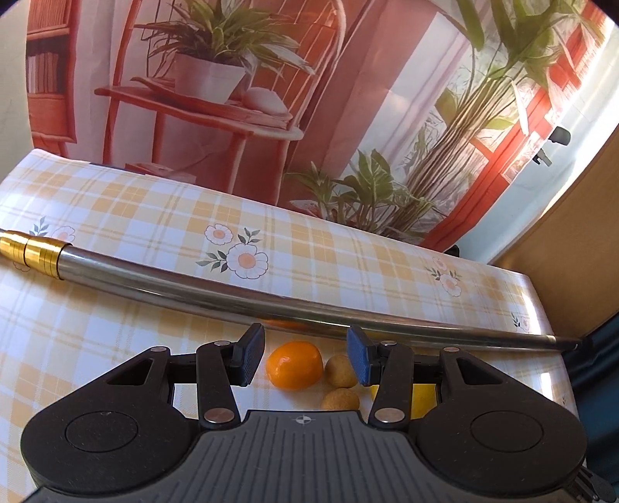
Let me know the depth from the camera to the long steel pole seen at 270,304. 0.212 metres.
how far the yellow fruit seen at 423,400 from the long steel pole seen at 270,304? 0.134 metres.
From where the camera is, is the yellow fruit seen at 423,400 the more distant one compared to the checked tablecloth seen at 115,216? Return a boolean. False
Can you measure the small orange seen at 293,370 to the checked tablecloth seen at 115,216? 0.215 metres.
